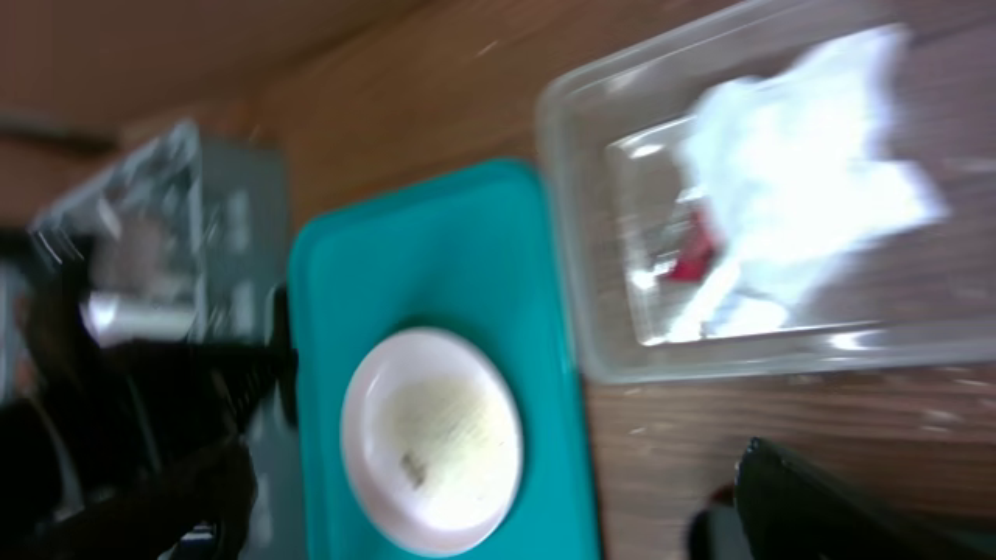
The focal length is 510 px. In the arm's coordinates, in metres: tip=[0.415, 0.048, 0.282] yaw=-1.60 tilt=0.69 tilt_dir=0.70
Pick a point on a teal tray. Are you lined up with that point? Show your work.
Teal tray: pixel (430, 257)
Where the gripper would land if lowered straight down: (696, 353)
Gap right in the image ≈ -0.229 m
Gap up in the image ≈ 0.076 m
Image right, in the arm's axes = (cos(yaw), sin(yaw)) = (cos(-1.60), sin(-1.60)) = (-0.029, -1.000)
Image up, in the arm's axes = (-sin(yaw), cos(yaw)) = (1.000, -0.029)
Move = gap right × image right + gap up × image up = -0.229 × (-0.029, -1.000) + 0.076 × (1.000, -0.029) = (0.083, 0.227) m
New position = tip + move = (0.415, 0.048) + (0.083, 0.227) = (0.498, 0.275) m
Length of the move = √(0.083² + 0.227²) = 0.242 m
Lined up (within 0.02 m)? 0.242 ≥ 0.02, so no
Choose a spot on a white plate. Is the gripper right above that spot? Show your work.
White plate: pixel (424, 366)
Where the gripper would land if lowered straight down: (696, 353)
Gap right in the image ≈ -0.231 m
Gap up in the image ≈ -0.024 m
Image right, in the arm's axes = (cos(yaw), sin(yaw)) = (cos(-1.60), sin(-1.60)) = (-0.029, -1.000)
Image up, in the arm's axes = (-sin(yaw), cos(yaw)) = (1.000, -0.029)
Move = gap right × image right + gap up × image up = -0.231 × (-0.029, -1.000) + (-0.024) × (1.000, -0.029) = (-0.017, 0.232) m
New position = tip + move = (0.415, 0.048) + (-0.017, 0.232) = (0.398, 0.280) m
Length of the move = √((-0.017)² + 0.232²) = 0.233 m
Lined up (within 0.02 m)? 0.233 ≥ 0.02, so no
